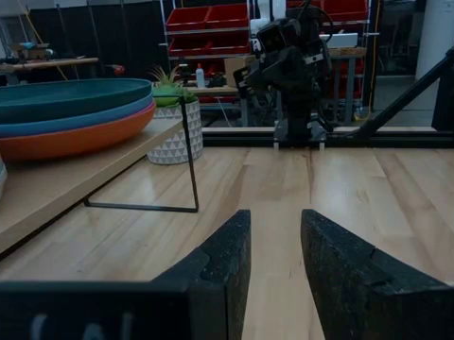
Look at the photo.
Looking through the wrist camera, the vertical separation between the gripper's forward line and the light blue plate at (47,127) is 0.6 centimeters up.
Looking through the wrist camera, the vertical separation between the gripper's forward line and the dark teal plate at (35,104) is 2.4 centimeters up.
Compared with the jaws, the orange plate at (92,138) is off to the left.
Centering the tool tip on the light blue plate at (47,127) calls for a sideways translation of 17.9 centimeters left.
Ignoring sideways offset, the light blue plate at (47,127) is ahead of the fingertips along the gripper's pointing direction by 14.9 centimeters.
